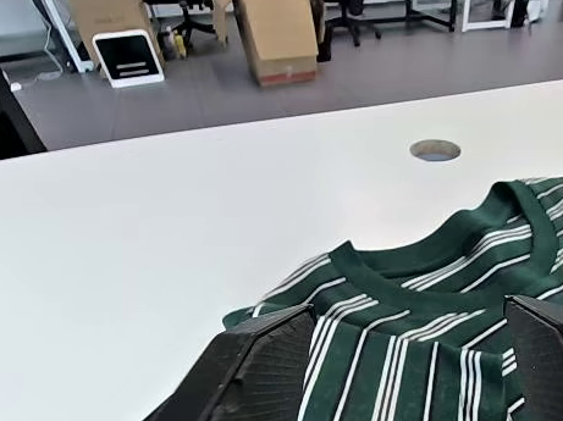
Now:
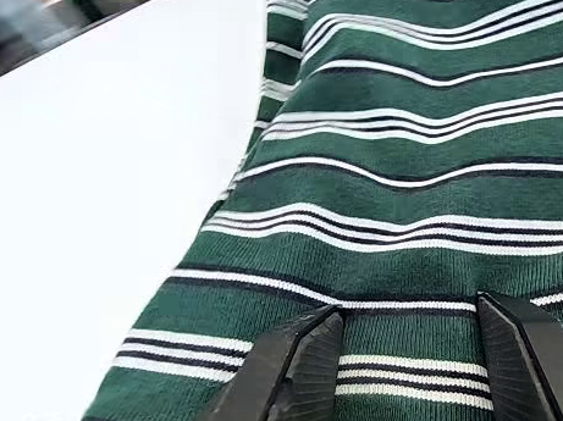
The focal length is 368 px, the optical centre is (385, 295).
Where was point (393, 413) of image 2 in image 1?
moved
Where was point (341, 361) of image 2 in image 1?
moved
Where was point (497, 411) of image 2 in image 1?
on the gripper
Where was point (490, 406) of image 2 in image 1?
moved
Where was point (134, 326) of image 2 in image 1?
out of view
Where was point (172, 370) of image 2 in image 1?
out of view
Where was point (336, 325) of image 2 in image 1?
on the gripper
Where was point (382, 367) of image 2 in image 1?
moved
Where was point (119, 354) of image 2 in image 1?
out of view
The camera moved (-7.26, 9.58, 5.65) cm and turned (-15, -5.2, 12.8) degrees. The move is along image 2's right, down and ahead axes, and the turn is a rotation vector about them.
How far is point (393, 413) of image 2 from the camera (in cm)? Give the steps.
Match in image 1: it moved, so can't triangulate
Estimated depth ≈ 8.9 cm
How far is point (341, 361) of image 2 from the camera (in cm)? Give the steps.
Match in image 1: it moved, so can't triangulate
Estimated depth ≈ 9.8 cm
